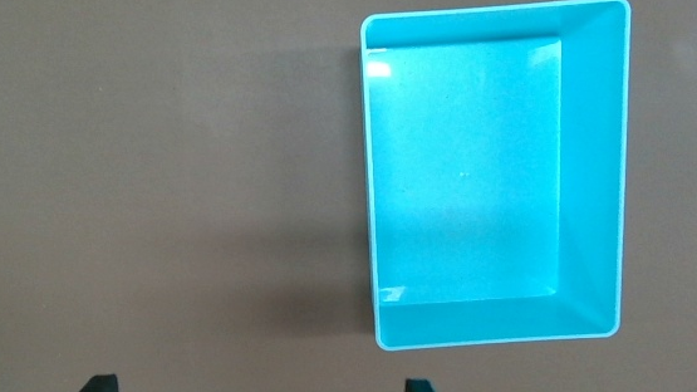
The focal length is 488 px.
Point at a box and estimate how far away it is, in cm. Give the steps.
Pixel: (590, 162)
Edge pixels: (494, 7), (509, 341)
Apparent size = sqrt((509 - 494)^2 + (341 - 7)^2) = 334 px
True size: about 31.9 cm
Depth = focal length * true size / apparent size = 488 * 31.9 / 334 = 46.6 cm
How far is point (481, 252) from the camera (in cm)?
56.9
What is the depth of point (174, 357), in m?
0.595
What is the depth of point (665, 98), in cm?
54.2
